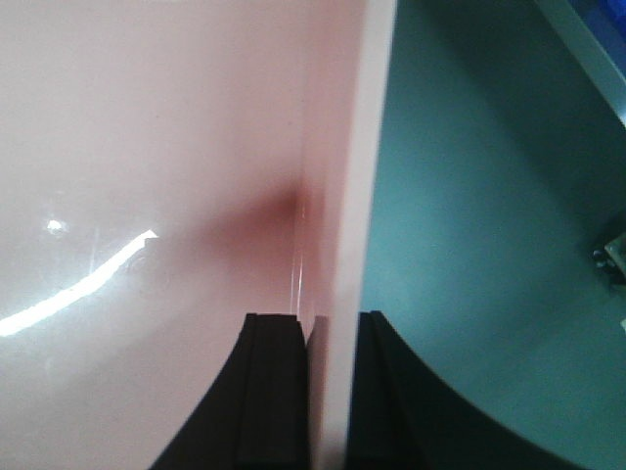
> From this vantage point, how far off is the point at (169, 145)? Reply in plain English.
0.17 meters from the camera.
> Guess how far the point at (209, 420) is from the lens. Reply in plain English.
About 0.08 meters from the camera.
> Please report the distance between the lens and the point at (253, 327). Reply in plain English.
I'd estimate 0.11 meters.
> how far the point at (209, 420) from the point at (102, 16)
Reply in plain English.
That's roughly 0.15 meters.
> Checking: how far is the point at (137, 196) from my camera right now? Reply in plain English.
About 0.17 meters.
